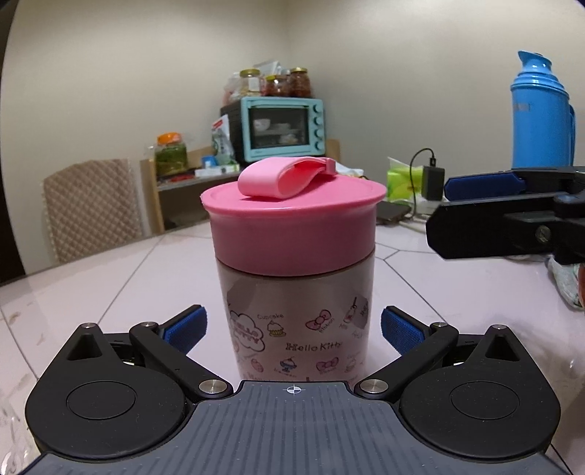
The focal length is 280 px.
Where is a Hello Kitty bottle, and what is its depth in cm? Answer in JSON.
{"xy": [293, 230], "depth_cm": 10.3}
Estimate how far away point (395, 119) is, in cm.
100.2
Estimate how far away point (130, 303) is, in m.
0.286
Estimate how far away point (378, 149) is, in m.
1.115
